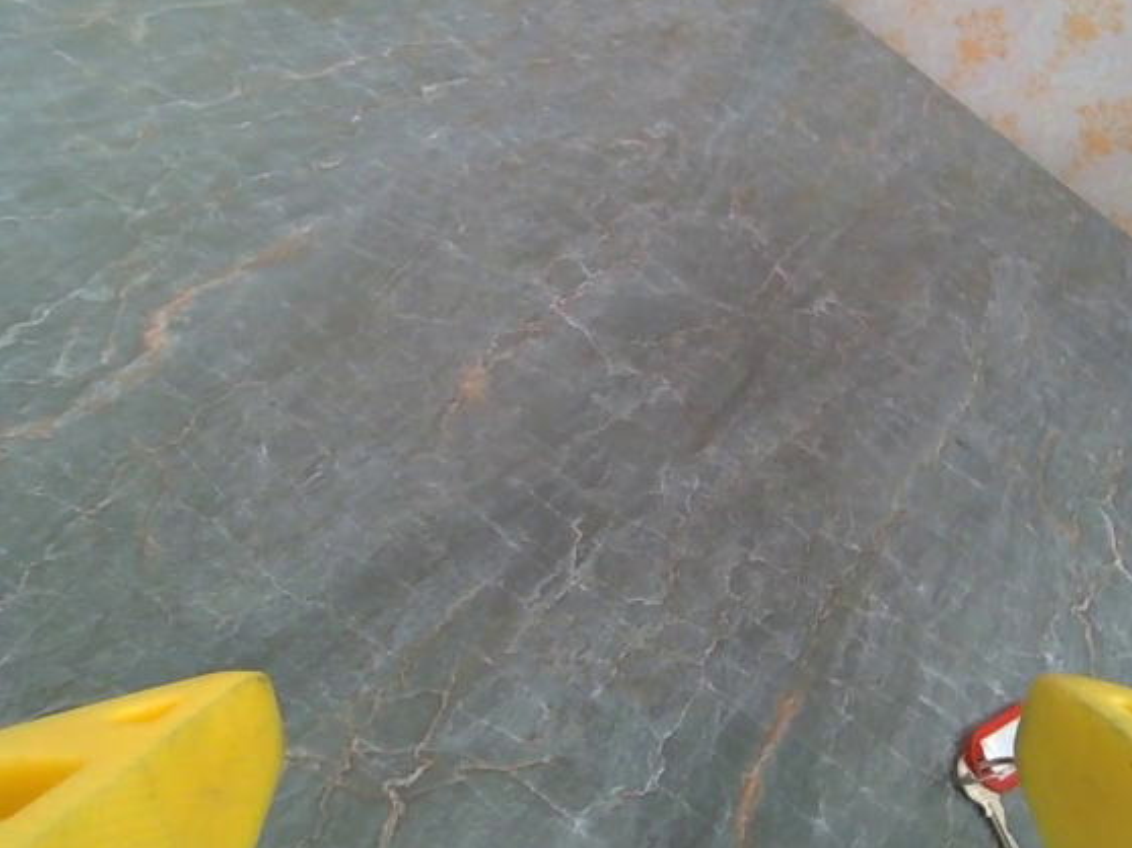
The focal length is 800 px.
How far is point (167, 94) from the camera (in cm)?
36.7
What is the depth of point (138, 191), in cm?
32.4
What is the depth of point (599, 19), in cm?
56.0
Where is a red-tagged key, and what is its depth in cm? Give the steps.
Location: (993, 743)
Edges: (993, 719), (993, 790)
Apparent size = 790 − 719 = 71 px
Physical size ≈ 2.4 cm
Distance from the camera = focal length × physical size ÷ apparent size = 800 × 2.4 ÷ 71 = 27.0 cm
